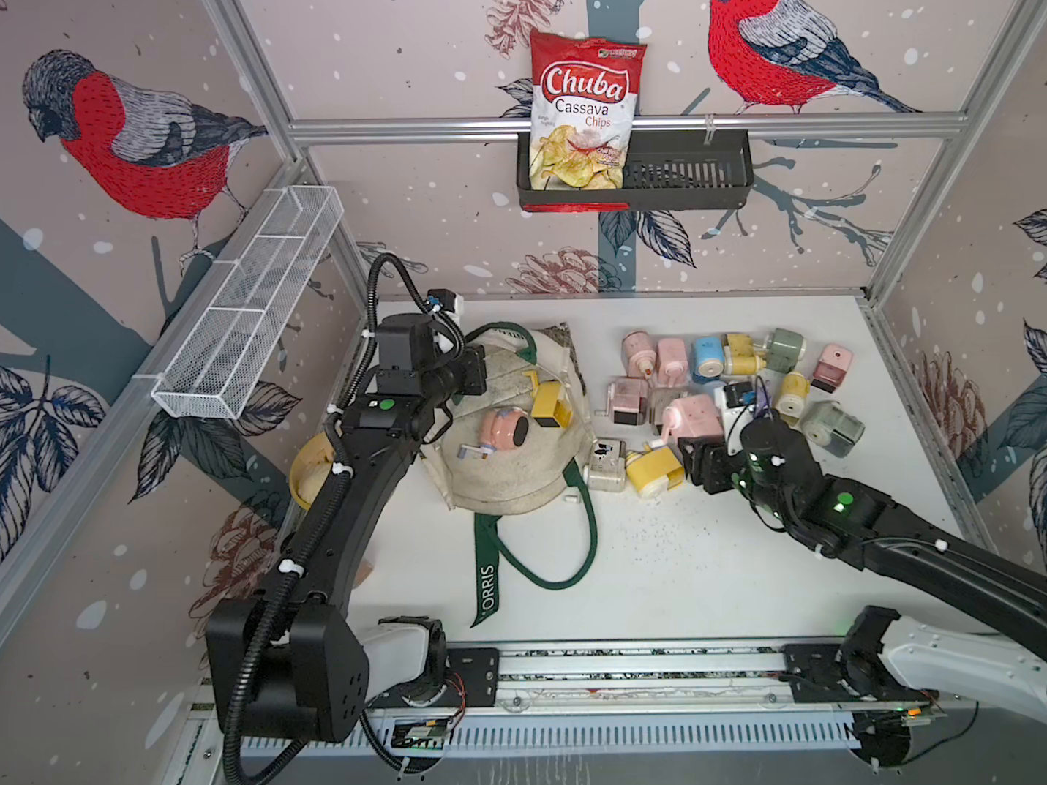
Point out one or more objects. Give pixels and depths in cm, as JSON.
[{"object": "pink square pencil sharpener", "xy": [832, 364], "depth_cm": 102.4}, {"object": "red Chuba cassava chips bag", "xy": [580, 140], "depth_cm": 87.8}, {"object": "white wire mesh shelf", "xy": [266, 273], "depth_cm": 84.1}]
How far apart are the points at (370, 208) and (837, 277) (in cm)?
104.9
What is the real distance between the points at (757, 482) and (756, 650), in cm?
33.4
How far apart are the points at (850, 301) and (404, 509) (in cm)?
104.2
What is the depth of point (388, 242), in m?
1.16
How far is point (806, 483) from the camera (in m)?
0.59
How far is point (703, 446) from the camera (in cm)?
70.4
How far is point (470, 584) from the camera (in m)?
0.84
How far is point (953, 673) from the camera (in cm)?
55.6
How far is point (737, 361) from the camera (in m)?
1.06
